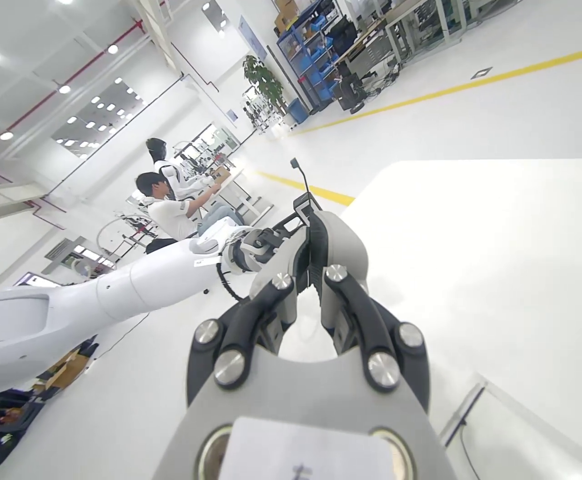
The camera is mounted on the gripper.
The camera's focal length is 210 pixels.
Q: What is the distance between the surface at 284,255 and the surface at 268,27, measured point to point? (Unit: m)
A: approx 5.8 meters
Q: What is the distance between the surface at 87,195 and the surface at 520,221, measured point to point? (Unit: m)
A: approx 6.8 meters
Q: What is the distance between the surface at 367,212 and the surface at 469,134, measured point to point? (Unit: m)
A: approx 1.5 meters
Q: What depth does the camera see the surface at 469,134 at? (Unit: m)
A: It's about 1.5 meters away.
